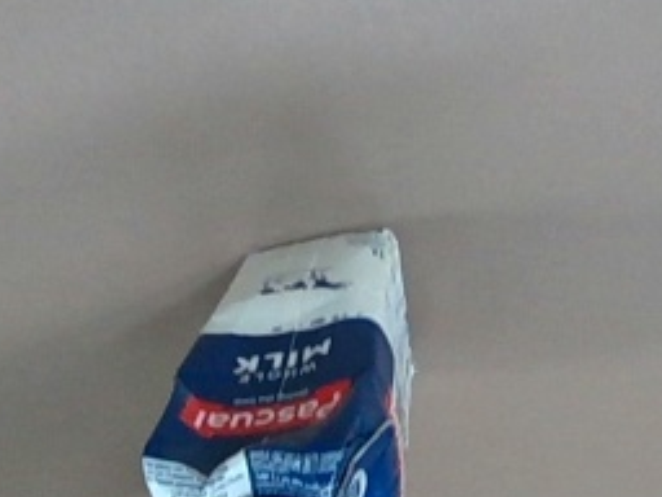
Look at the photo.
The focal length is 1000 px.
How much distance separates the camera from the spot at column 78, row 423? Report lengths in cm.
49.6
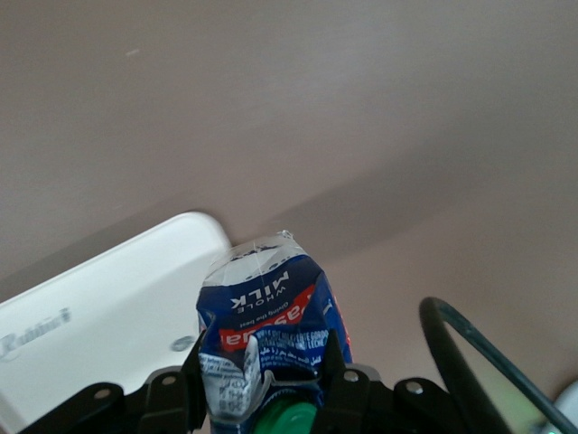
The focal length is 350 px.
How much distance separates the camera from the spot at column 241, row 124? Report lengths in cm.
37.5
